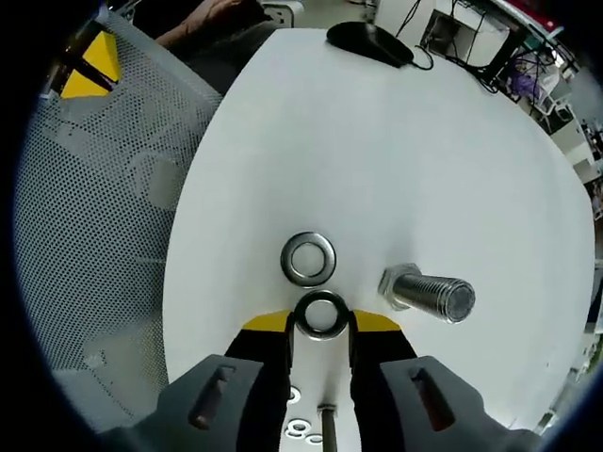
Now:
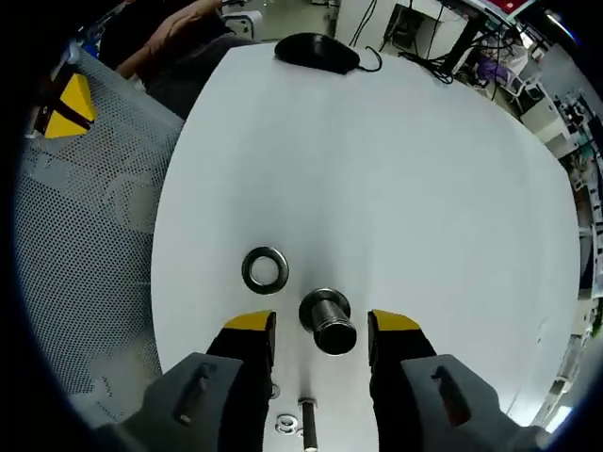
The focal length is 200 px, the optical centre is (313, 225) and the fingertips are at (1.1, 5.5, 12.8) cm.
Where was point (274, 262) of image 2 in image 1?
[319, 250]
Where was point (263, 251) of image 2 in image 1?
[307, 238]
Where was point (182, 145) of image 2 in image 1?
[218, 122]
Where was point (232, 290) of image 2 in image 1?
[261, 281]
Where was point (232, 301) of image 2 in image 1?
[259, 294]
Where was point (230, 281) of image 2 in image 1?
[260, 271]
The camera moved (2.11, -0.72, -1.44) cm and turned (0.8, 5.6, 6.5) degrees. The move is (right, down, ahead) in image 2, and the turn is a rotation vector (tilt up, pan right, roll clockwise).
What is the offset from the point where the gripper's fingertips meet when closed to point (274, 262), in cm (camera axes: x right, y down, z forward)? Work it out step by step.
Match in image 1: (319, 250)
Lens distortion: small
Corrected for the turn = (319, 250) rotated by (-0.8, -5.6, -6.5) degrees = (302, 253)
Parallax in x = 302 - 274 = 28 px
Pixels from centre = 302 - 313 = -11 px
Depth = (focal length * move right - pixels from centre * move ahead) / parallax = (200 * 2.11 - (-11) * (-1.44)) / 28 = (422 - 15.84) / 28 = 406.16 / 28 = 14.5 cm
Right of the camera = (x - centre x) * depth / focal length = (274 - 313) * 14.5 / 200 = -2.8 cm
Down from the camera = (y - centre y) * depth / focal length = (262 - 225) * 14.5 / 200 = 2.7 cm
From the fingertips = (right, down, depth) - fingertips = (-2.8, 2.7, 14.5) - (1.1, 5.5, 12.8) = (-3.9, -2.8, 1.7) cm
Would the fingertips close on that exact spot? no
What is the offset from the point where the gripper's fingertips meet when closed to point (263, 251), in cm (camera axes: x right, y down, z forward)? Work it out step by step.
Match in image 1: (307, 238)
Lens distortion: small
Corrected for the turn = (307, 238) rotated by (-0.8, -5.6, -6.5) degrees = (289, 243)
Parallax in x = 289 - 263 = 26 px
Pixels from centre = 289 - 313 = -24 px
Depth = (focal length * move right - pixels from centre * move ahead) / parallax = (200 * 2.11 - (-24) * (-1.44)) / 26 = (422 - 34.56) / 26 = 387.44 / 26 = 14.9 cm
Right of the camera = (x - centre x) * depth / focal length = (263 - 313) * 14.9 / 200 = -3.7 cm
Down from the camera = (y - centre y) * depth / focal length = (251 - 225) * 14.9 / 200 = 1.9 cm
From the fingertips = (right, down, depth) - fingertips = (-3.7, 1.9, 14.9) - (1.1, 5.5, 12.8) = (-4.8, -3.6, 2.1) cm
Would the fingertips close on that exact spot? no
